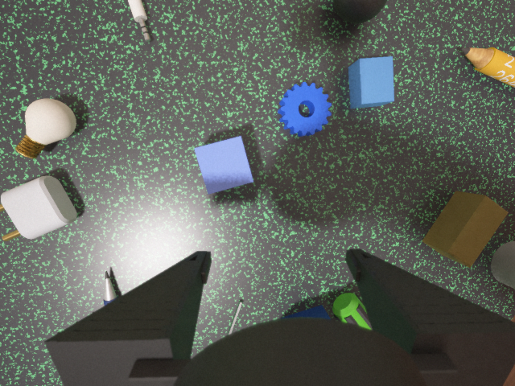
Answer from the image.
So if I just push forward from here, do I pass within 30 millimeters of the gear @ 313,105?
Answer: No.
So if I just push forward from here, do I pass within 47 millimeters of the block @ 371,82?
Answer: No.
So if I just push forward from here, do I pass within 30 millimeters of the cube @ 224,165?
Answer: No.
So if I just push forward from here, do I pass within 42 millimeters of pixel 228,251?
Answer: No.
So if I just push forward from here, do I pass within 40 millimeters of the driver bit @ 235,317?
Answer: No.
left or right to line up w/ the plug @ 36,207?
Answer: left
